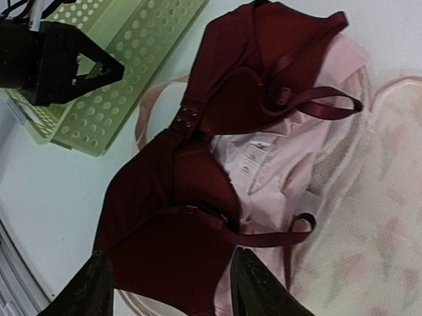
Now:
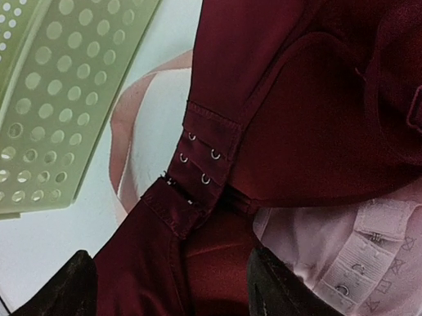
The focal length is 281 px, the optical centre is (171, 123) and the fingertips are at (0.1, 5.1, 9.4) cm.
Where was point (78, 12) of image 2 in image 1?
[132, 40]
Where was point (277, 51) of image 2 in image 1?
[225, 73]
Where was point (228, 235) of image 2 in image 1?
[195, 148]
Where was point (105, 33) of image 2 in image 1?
[143, 54]
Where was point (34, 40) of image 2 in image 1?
[107, 47]
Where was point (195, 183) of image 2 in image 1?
[182, 127]
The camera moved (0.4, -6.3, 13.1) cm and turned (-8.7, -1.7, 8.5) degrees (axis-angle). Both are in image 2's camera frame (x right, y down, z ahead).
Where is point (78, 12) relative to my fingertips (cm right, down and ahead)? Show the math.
Same point in image 1: (132, 40)
Lens distortion: too large to triangulate
Estimated depth ≈ 14.1 cm
Right of the camera ≈ -5.1 cm
Down from the camera ≈ -6.1 cm
From the fingertips = (right, down, depth) - fingertips = (-5.1, -6.1, 14.1) - (0.1, 5.1, 9.4) = (-5.2, -11.2, 4.7) cm
Between the fingers? no
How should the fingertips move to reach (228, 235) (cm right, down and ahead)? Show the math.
Same point in image 1: (195, 148)
Lens distortion: large, but it mostly cancels out here
With the camera's turn undone = (195, 148) rotated by (8.7, 1.7, -8.5) degrees = (204, 101)
Parallax in y = 101 - 235 = -134 px
Pixels from centre = 101 - 123 = -22 px
Depth = (focal length · move down - pixels from centre · move ahead) / parallax = (281 · (-6.3) - (-22) · 13.1) / (-134) = (-1770.3 - (-288.2)) / (-134) = -1482.1 / (-134) = 11.1 cm
Right of the camera ≈ 2.4 cm
Down from the camera ≈ 4.7 cm
From the fingertips = (right, down, depth) - fingertips = (2.4, 4.7, 11.1) - (0.1, 5.1, 9.4) = (2.3, -0.4, 1.7) cm
Between the fingers? no
